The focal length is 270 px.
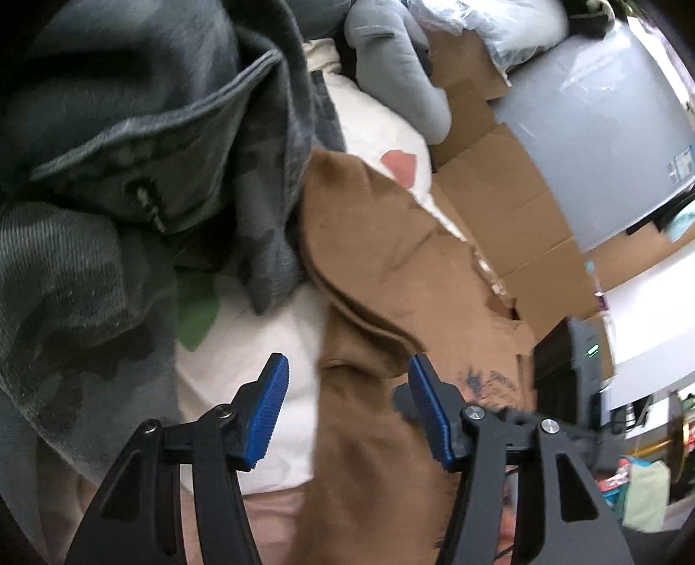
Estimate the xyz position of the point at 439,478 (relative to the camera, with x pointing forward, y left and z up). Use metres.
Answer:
(0.212, -0.093, -0.189)

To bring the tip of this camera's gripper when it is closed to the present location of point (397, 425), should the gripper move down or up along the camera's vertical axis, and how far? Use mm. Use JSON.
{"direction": "down", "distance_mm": 89}

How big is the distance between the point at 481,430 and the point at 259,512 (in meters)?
0.15

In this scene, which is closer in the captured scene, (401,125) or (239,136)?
(239,136)

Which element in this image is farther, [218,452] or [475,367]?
[475,367]

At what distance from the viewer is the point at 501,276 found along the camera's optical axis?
55.5cm

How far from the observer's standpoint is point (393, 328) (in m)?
0.19

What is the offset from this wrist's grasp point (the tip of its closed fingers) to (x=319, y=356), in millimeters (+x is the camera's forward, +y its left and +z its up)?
(68, 22, -14)

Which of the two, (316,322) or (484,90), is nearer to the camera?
(316,322)

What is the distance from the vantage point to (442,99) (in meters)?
0.33

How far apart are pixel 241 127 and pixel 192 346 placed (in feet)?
0.41

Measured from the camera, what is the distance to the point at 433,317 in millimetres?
290

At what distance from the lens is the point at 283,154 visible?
94mm

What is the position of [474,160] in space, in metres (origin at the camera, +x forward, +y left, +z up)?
(0.478, -0.272, 0.282)

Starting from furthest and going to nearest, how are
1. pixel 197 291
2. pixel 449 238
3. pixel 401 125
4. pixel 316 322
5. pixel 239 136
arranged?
pixel 449 238 > pixel 401 125 > pixel 316 322 > pixel 197 291 > pixel 239 136

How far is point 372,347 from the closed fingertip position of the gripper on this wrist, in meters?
0.07

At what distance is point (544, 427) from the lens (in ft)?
0.20

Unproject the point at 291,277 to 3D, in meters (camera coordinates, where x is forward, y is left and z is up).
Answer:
(0.173, 0.037, 0.009)

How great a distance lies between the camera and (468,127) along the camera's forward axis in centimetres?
43.9

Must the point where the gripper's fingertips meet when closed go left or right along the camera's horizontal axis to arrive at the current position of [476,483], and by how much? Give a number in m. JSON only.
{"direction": "right", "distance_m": 0.031}

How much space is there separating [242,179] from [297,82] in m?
0.05

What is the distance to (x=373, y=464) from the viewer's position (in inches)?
7.25

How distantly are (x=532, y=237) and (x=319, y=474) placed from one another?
1.919 ft

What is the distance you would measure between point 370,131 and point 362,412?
0.972 feet

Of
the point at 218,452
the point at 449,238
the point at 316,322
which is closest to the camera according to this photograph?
the point at 218,452

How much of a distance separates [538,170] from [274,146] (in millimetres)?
570

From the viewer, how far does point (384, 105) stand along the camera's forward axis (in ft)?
0.96
